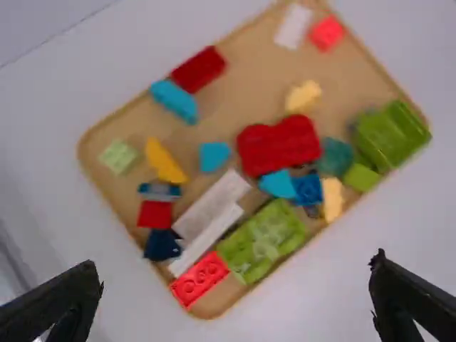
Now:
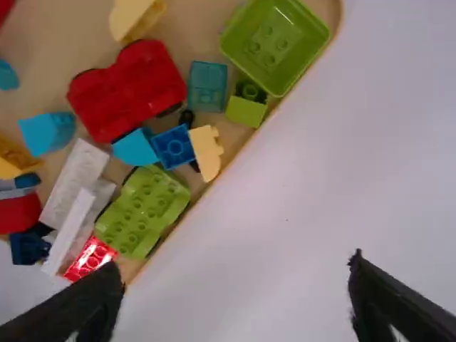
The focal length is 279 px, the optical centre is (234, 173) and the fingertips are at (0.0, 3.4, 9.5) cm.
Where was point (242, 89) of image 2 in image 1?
[362, 161]
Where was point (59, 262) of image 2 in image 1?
[187, 265]
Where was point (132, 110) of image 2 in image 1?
[284, 156]
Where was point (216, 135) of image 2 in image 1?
[341, 187]
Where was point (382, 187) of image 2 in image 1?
out of view
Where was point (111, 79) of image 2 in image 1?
[272, 133]
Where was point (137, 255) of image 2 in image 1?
[250, 277]
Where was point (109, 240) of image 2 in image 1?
[230, 257]
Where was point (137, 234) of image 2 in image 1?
[255, 258]
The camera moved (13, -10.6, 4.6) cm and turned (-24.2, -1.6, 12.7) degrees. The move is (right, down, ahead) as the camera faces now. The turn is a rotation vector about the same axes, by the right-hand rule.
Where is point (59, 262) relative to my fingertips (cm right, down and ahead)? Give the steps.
In image 1: (187, 265)
Lens distortion: small
Corrected for the turn = (187, 265) rotated by (24.2, 1.6, -12.7) degrees = (205, 151)
Shift in x = 205 - 59 = 146 px
Pixels from centre = 205 - 234 = -29 px
Depth = (focal length * move right - pixels from centre * move ahead) / shift = (279 * 13 - (-29) * 4.6) / 146 = (3627 - (-133.4)) / 146 = 3760.4 / 146 = 25.8 cm
Right of the camera: about -16.4 cm
Down from the camera: about 8.3 cm
From the fingertips = (right, down, depth) - fingertips = (-16.4, 8.3, 25.8) - (0.0, 3.4, 9.5) = (-16.4, 4.9, 16.3) cm
Would closing now pinch that exact spot? no
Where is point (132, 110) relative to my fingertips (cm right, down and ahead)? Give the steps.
In image 1: (284, 156)
Lens distortion: small
Corrected for the turn = (284, 156) rotated by (24.2, 1.6, -12.7) degrees = (279, 13)
Shift in x = 279 - 132 = 147 px
Pixels from centre = 279 - 234 = 45 px
Depth = (focal length * move right - pixels from centre * move ahead) / shift = (279 * 13 - 45 * 4.6) / 147 = (3627 - 207) / 147 = 3420 / 147 = 23.3 cm
Right of the camera = (x - centre x) * depth / focal length = (132 - 234) * 23.3 / 279 = -8.5 cm
Down from the camera = (y - centre y) * depth / focal length = (110 - 173) * 23.3 / 279 = -5.3 cm
From the fingertips = (right, down, depth) - fingertips = (-8.5, -5.3, 23.3) - (0.0, 3.4, 9.5) = (-8.5, -8.7, 13.8) cm
Would closing now pinch that exact spot? no
